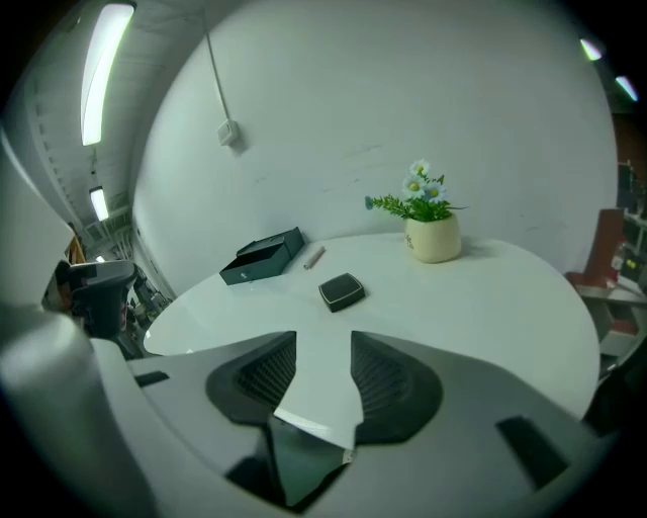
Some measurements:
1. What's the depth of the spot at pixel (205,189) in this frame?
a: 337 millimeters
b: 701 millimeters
b
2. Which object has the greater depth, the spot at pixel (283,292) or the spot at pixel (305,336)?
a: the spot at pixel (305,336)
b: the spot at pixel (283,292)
b
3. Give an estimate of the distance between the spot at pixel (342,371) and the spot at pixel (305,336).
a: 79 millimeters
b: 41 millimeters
a
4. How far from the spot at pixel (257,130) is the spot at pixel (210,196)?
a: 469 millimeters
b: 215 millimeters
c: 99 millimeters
a
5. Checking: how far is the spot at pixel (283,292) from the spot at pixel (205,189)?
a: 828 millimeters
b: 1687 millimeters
a
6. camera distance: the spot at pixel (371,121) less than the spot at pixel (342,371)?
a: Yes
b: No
b
